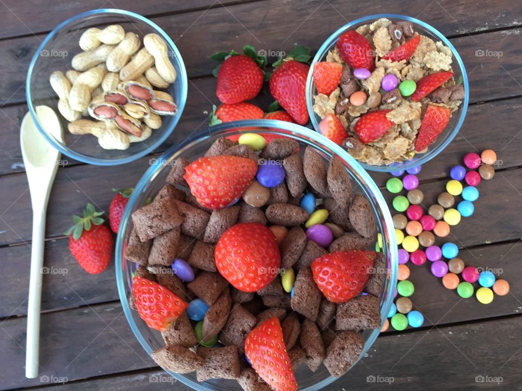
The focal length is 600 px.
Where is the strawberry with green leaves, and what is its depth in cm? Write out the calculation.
Location: (292, 83)
Edge pixels: (293, 48), (296, 121)
Size in pixels = sqrt((296 - 293)^2 + (121 - 48)^2) = 73 px
Real size ≈ 6.1 cm
Distance from the camera = focal length * real size / size in pixels = 600 * 6.1 / 73 = 50.1 cm
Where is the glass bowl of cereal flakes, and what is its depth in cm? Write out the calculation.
Location: (387, 90)
Edge pixels: (312, 64), (464, 117)
Size in pixels = sqrt((464 - 312)^2 + (117 - 64)^2) = 161 px
Real size ≈ 13.0 cm
Distance from the camera = focal length * real size / size in pixels = 600 * 13.0 / 161 = 48.4 cm
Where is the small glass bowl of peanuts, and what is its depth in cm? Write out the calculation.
Location: (109, 86)
Edge pixels: (41, 44), (174, 127)
Size in pixels = sqrt((174 - 41)^2 + (127 - 44)^2) = 157 px
Real size ≈ 13.0 cm
Distance from the camera = focal length * real size / size in pixels = 600 * 13.0 / 157 = 49.7 cm
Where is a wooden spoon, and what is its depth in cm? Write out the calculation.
Location: (39, 199)
Edge pixels: (31, 377), (42, 106)
Size in pixels = sqrt((42 - 31)^2 + (377 - 106)^2) = 271 px
Real size ≈ 23.3 cm
Distance from the camera = focal length * real size / size in pixels = 600 * 23.3 / 271 = 51.6 cm
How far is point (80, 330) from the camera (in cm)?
52.5
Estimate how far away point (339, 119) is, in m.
0.49
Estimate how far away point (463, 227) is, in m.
0.53
